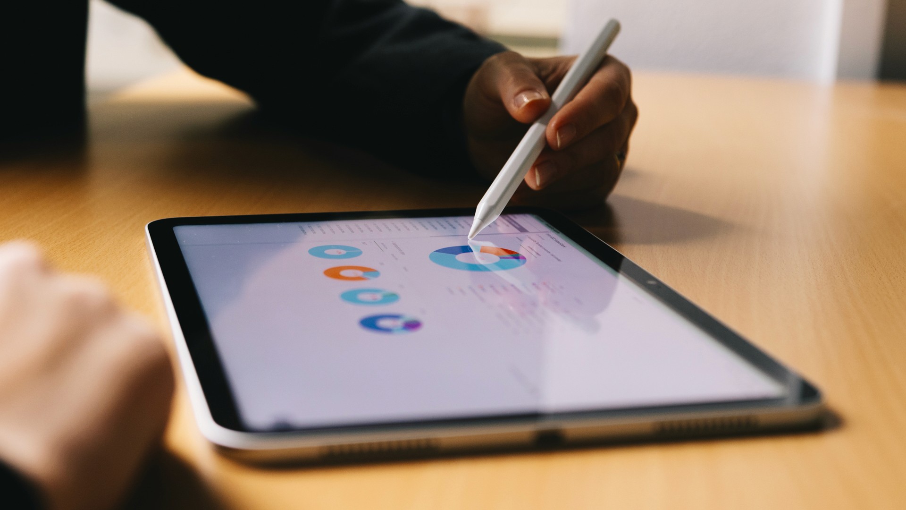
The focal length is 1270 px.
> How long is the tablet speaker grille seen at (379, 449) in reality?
1.3 inches
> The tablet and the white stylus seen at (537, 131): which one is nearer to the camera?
The tablet
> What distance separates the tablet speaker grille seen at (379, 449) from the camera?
14.2 inches
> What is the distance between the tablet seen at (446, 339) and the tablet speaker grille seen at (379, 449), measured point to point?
2.3 inches
